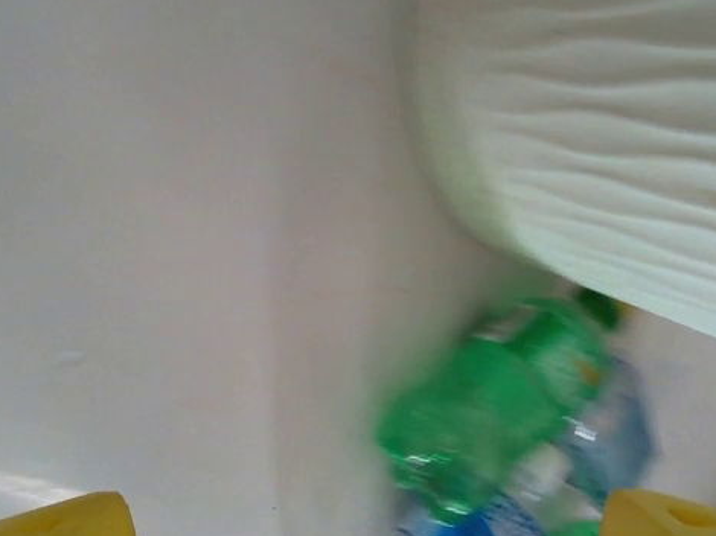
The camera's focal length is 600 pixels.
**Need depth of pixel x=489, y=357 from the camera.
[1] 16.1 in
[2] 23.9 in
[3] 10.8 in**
[3] 10.8 in

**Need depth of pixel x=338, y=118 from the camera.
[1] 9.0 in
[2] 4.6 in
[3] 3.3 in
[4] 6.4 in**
[1] 9.0 in

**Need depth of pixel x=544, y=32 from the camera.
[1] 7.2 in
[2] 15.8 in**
[1] 7.2 in

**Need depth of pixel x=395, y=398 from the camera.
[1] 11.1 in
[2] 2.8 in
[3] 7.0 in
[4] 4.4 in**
[1] 11.1 in

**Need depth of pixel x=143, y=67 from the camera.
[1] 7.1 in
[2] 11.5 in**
[1] 7.1 in

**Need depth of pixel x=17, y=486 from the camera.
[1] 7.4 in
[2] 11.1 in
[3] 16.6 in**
[1] 7.4 in

